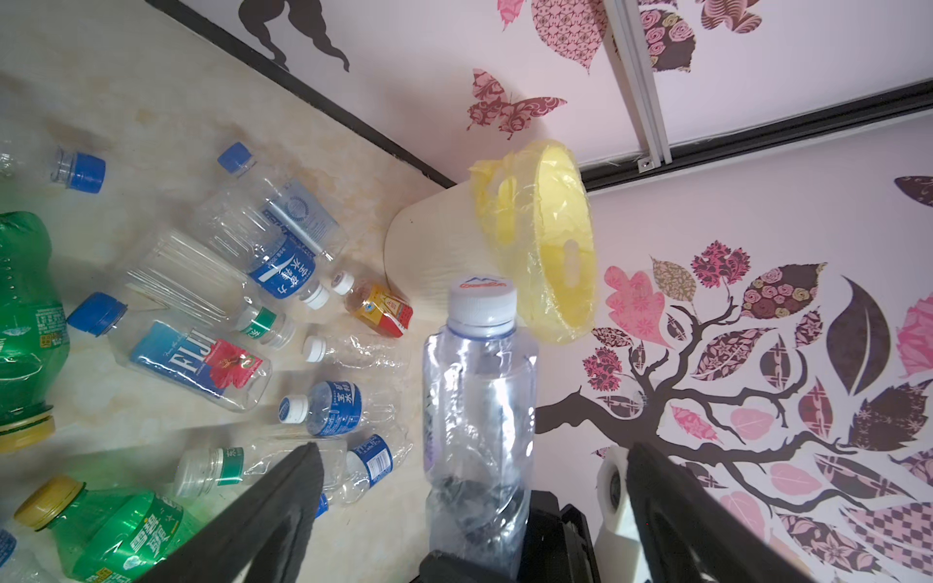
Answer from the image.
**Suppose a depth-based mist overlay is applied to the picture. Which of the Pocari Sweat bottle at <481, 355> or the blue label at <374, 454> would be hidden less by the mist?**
the Pocari Sweat bottle

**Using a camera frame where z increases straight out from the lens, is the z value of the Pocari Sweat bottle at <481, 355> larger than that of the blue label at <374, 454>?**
no

